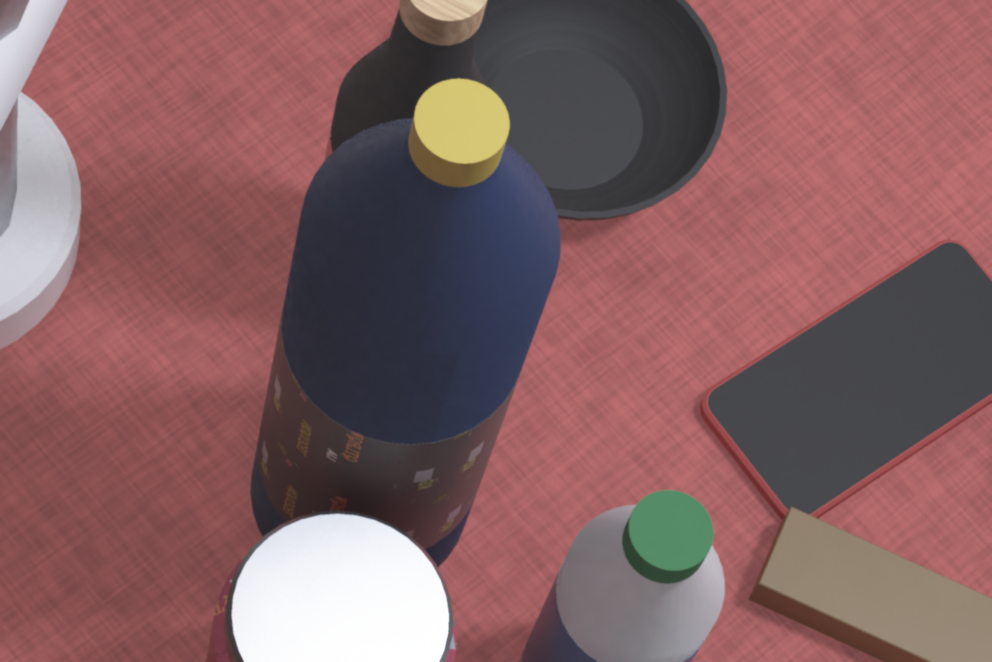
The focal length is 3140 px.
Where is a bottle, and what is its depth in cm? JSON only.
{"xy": [634, 587], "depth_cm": 110.4}
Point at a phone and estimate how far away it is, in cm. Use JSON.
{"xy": [861, 384], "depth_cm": 130.2}
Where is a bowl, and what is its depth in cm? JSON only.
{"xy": [605, 97], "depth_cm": 134.7}
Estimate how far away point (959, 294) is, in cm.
132.6
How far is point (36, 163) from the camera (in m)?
1.261
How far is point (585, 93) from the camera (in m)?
1.347
